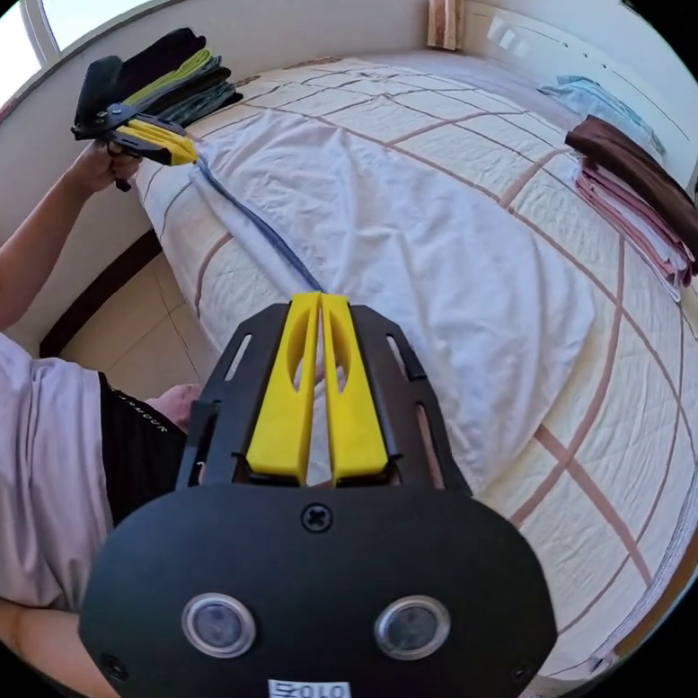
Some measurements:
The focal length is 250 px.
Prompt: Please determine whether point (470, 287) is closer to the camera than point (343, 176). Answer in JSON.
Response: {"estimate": true}

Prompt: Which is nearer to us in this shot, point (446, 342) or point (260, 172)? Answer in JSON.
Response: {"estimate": "point (446, 342)"}

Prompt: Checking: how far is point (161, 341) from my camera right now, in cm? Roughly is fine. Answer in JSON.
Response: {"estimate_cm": 84}

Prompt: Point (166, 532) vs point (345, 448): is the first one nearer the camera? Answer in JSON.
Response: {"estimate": true}

